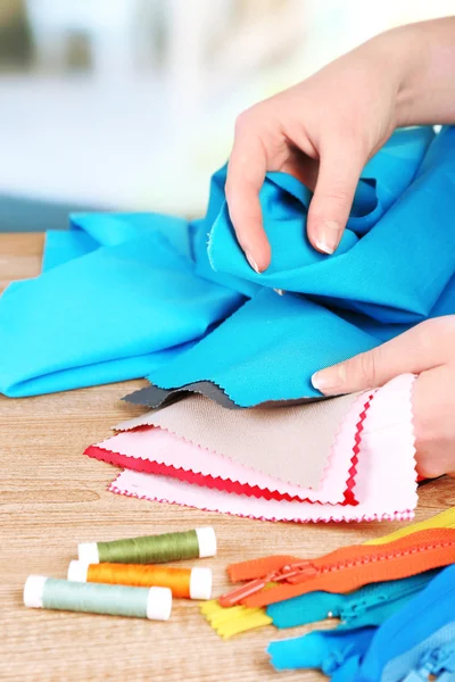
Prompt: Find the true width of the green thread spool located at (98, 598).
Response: 0.011 m

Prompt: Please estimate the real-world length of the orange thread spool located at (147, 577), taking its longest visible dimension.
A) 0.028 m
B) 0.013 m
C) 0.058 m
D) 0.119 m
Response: C) 0.058 m

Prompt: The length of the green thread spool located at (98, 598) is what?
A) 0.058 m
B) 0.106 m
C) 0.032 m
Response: A) 0.058 m

